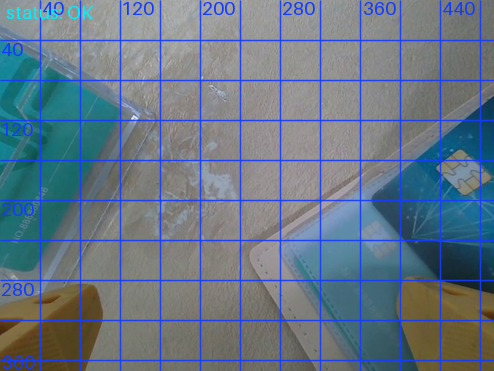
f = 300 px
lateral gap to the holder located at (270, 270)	right: 0.9cm
